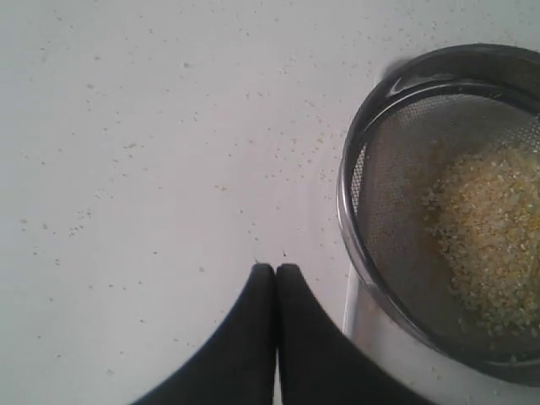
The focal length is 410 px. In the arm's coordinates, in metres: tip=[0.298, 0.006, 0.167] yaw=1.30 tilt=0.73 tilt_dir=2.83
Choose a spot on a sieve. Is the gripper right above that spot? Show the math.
Sieve: pixel (456, 99)
Going straight down, the gripper lands at: (261, 322)
Offset right in the image ~ 0.146 m
Offset up in the image ~ 0.162 m
Image right, in the arm's axes = (cos(yaw), sin(yaw)) = (cos(1.30), sin(1.30)) = (0.267, 0.964)
Image up, in the arm's axes = (-sin(yaw), cos(yaw)) = (-0.964, 0.267)
Move = offset right * image right + offset up * image up = 0.146 * (0.267, 0.964) + 0.162 * (-0.964, 0.267) = (-0.117, 0.184) m
Goal = tip + move = (0.298, 0.006) + (-0.117, 0.184) = (0.181, 0.190) m
Length of the move = sqrt((-0.117)**2 + 0.184**2) = 0.218 m
Lined up (within 0.02 m)? 0.218 >= 0.02, so no
